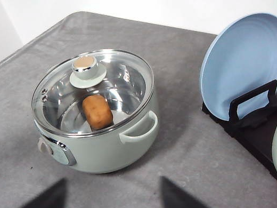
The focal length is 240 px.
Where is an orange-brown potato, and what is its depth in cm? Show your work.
Pixel: (97, 111)
Opposite edges: (85, 116), (109, 107)
Span in the image = √((109 − 85)² + (116 − 107)²) = 26 px
Actual span ≈ 5.2 cm
Distance from the camera = focal length × actual span ÷ span in the image = 240 × 5.2 ÷ 26 = 48.0 cm
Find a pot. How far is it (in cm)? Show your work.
Pixel: (108, 147)
Opposite edges: (33, 122), (157, 103)
Span in the image = √((157 − 33)² + (122 − 103)²) = 125 px
Actual span ≈ 23.1 cm
Distance from the camera = focal length × actual span ÷ span in the image = 240 × 23.1 ÷ 125 = 44.4 cm
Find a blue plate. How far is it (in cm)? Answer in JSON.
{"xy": [241, 64], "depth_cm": 46.9}
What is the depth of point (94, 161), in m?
0.431
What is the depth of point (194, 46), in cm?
71.0
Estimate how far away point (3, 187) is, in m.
0.524
